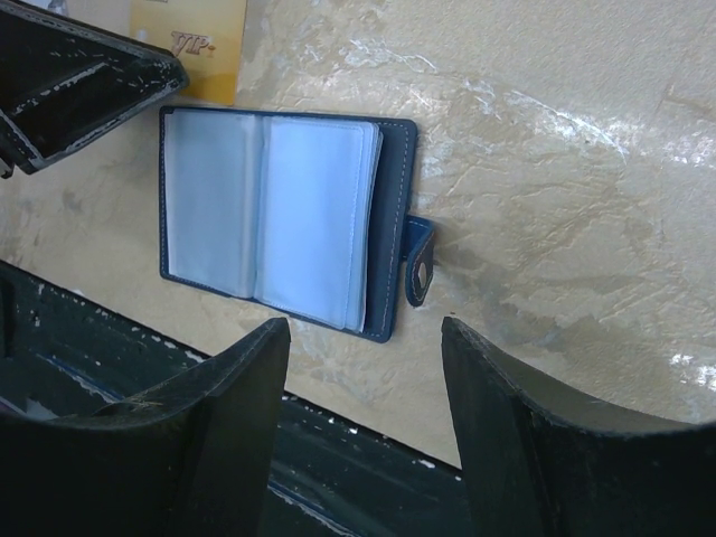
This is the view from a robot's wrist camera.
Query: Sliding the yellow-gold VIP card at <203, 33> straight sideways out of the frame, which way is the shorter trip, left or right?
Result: Left
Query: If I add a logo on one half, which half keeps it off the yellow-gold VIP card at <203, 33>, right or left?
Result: Right
